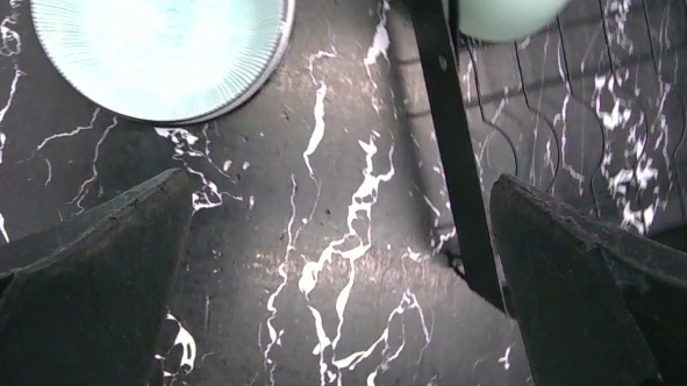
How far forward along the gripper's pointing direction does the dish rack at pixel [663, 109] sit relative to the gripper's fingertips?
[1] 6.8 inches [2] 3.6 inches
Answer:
1
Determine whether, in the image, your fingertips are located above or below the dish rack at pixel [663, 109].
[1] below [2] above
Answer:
1
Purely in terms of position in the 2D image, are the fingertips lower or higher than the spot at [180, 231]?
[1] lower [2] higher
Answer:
2
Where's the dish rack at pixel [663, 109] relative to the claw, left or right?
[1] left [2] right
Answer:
2
